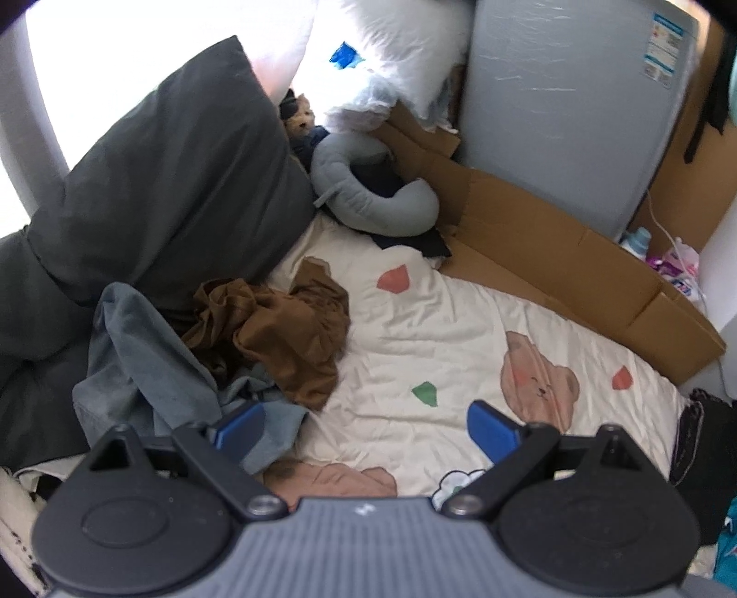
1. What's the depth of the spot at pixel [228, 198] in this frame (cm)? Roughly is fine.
53 cm
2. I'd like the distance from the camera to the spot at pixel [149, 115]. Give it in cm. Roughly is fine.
43 cm
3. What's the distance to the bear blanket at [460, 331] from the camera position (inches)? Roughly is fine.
26 in
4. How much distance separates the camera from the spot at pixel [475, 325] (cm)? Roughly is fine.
68 cm
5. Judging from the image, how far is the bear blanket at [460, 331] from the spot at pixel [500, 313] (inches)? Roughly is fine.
5 in
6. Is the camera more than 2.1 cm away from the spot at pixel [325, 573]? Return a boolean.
true
